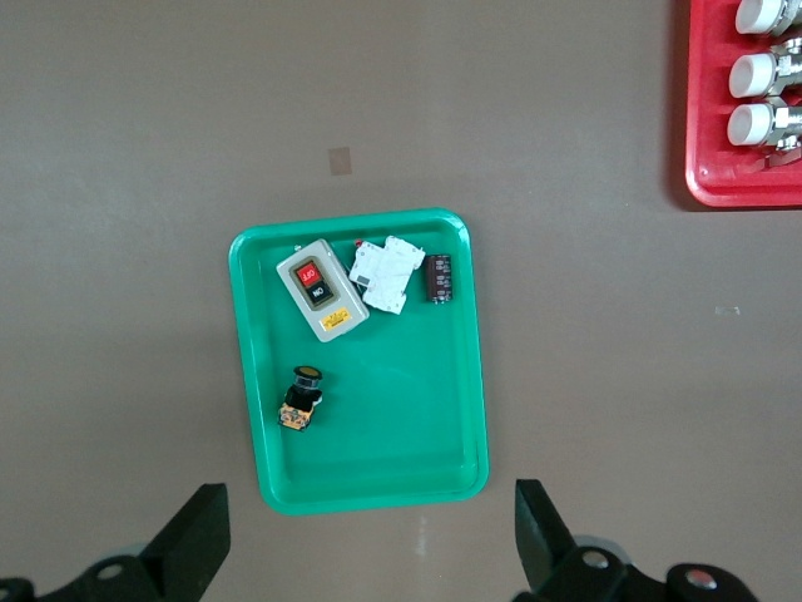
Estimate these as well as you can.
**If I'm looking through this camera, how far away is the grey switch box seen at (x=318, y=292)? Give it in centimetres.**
Estimated at 50.3 cm.

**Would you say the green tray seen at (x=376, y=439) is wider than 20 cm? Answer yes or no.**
Yes

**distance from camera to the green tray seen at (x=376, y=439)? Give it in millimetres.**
Looks like 574 mm.

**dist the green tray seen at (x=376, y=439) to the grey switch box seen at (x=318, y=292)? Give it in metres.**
They're about 0.193 m apart.

